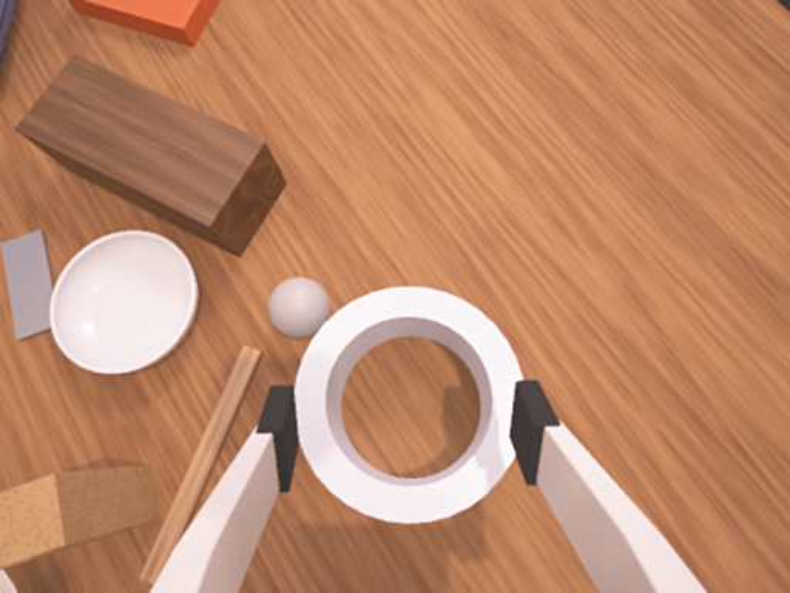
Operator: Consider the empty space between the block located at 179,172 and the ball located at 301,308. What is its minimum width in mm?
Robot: 38 millimetres
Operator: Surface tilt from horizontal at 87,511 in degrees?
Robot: 90°
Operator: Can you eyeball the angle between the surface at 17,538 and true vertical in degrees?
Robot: 90°
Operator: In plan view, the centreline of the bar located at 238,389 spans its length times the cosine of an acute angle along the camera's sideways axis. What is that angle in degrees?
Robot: 70°
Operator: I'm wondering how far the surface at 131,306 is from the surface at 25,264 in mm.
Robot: 76 millimetres
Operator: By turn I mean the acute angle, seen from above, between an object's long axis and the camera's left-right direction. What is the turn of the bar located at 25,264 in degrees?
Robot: 69°
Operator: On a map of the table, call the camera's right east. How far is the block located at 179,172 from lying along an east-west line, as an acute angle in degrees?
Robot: 28°
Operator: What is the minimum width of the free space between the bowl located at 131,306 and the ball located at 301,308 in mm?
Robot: 41 millimetres
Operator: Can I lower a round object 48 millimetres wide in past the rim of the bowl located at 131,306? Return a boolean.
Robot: true
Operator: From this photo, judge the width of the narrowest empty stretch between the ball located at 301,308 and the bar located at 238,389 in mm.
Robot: 17 millimetres
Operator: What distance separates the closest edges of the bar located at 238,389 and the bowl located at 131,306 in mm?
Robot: 30 millimetres
